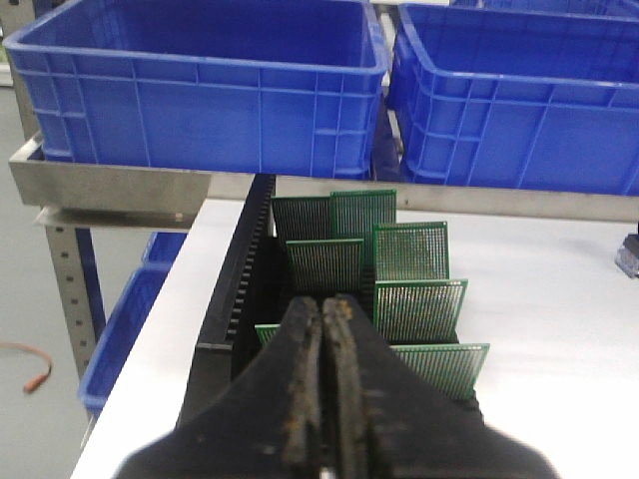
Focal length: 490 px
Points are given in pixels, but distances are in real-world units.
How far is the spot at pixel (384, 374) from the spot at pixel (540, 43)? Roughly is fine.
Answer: Roughly 88 centimetres.
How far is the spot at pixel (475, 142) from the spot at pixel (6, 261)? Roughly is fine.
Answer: Roughly 167 centimetres.
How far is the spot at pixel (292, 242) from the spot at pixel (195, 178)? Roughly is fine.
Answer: Roughly 29 centimetres.
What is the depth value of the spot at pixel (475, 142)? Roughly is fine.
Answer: Roughly 59 centimetres.
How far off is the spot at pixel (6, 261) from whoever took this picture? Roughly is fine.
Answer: Roughly 168 centimetres.
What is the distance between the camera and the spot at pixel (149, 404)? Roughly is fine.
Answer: Roughly 35 centimetres.
